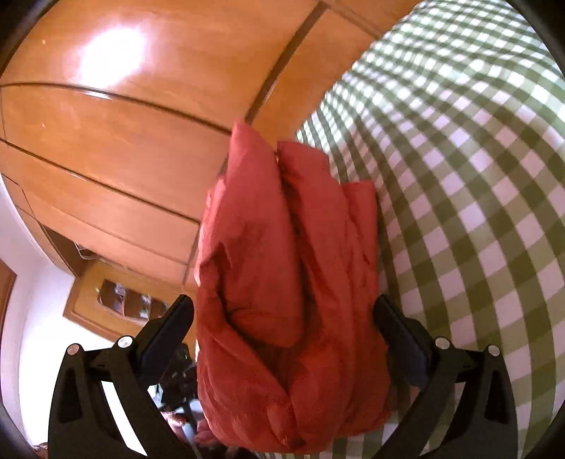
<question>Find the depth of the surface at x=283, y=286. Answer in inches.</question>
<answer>4.3 in</answer>
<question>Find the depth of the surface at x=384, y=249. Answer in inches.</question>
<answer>6.1 in</answer>
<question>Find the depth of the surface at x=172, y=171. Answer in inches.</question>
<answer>22.7 in</answer>
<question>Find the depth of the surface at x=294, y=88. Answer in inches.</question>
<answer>15.2 in</answer>
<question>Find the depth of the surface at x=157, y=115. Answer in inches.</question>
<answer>16.9 in</answer>
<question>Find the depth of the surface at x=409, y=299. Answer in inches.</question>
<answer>4.6 in</answer>
